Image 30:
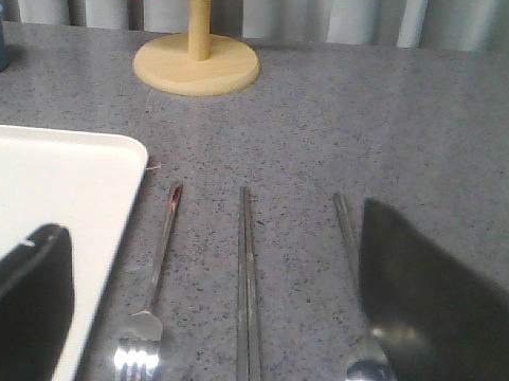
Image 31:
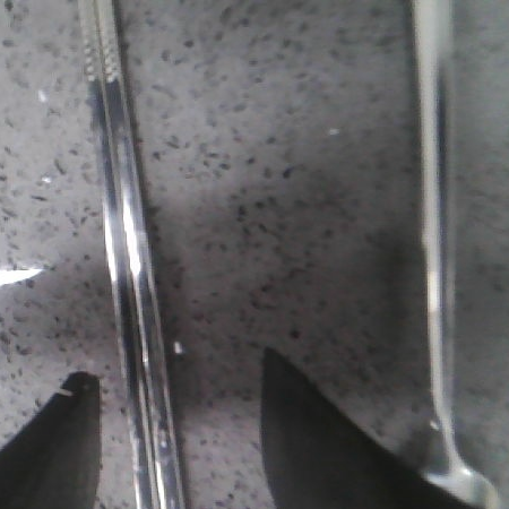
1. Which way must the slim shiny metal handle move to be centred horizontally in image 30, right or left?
right
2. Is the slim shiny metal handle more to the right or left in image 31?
left
